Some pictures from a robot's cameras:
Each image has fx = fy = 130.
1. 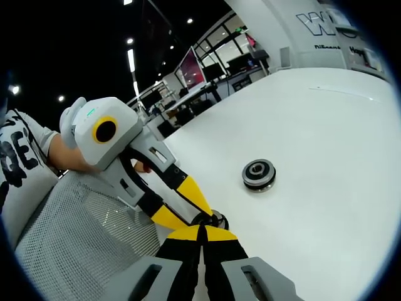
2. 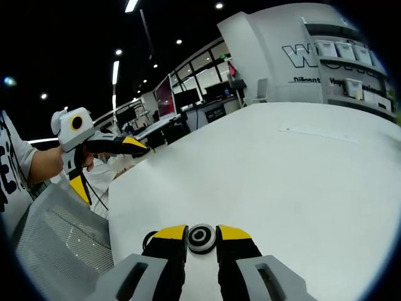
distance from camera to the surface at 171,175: 0.36 m
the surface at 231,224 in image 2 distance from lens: 0.17 m
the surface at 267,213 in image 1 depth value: 0.12 m
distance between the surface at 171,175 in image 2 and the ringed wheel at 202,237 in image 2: 0.24 m
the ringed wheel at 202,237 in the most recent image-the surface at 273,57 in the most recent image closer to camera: the ringed wheel at 202,237 in the most recent image
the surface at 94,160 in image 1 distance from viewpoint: 0.10 m
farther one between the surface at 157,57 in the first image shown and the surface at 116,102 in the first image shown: the surface at 157,57 in the first image shown
